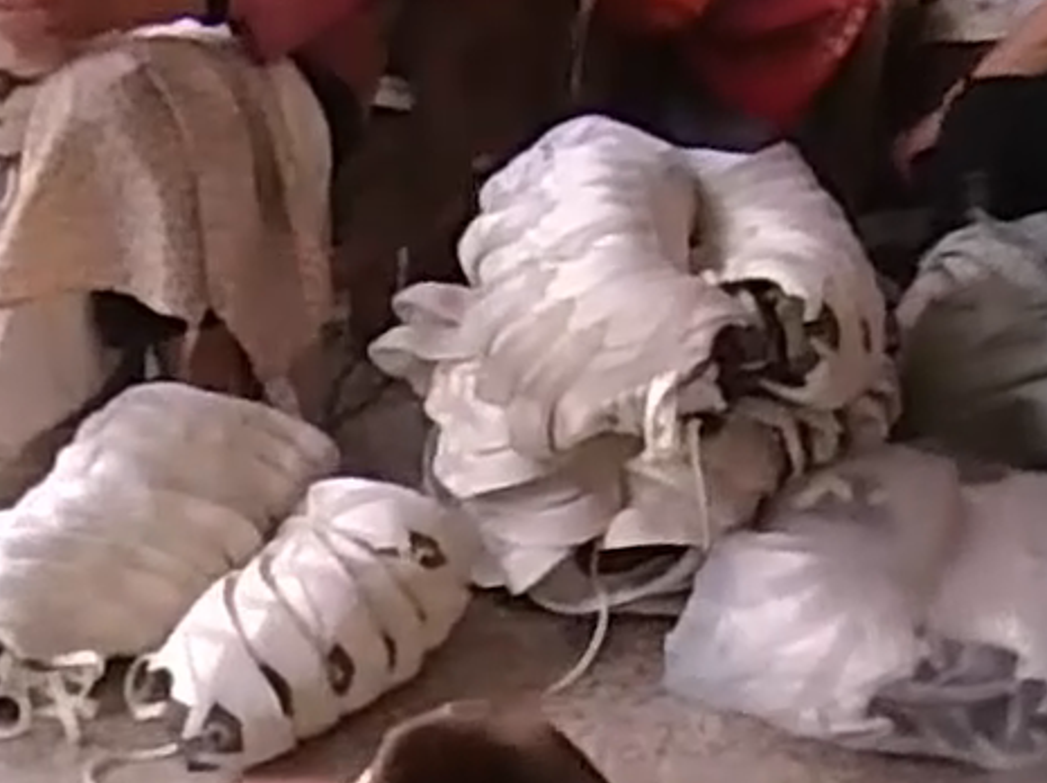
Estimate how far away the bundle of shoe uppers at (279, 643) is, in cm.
128.6
